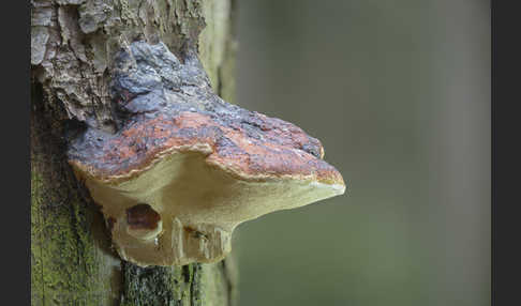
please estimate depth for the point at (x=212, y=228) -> 39.4 centimeters
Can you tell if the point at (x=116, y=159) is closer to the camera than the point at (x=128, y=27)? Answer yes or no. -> yes
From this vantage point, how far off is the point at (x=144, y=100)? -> 36.1 centimeters
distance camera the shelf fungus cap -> 33.3 centimeters
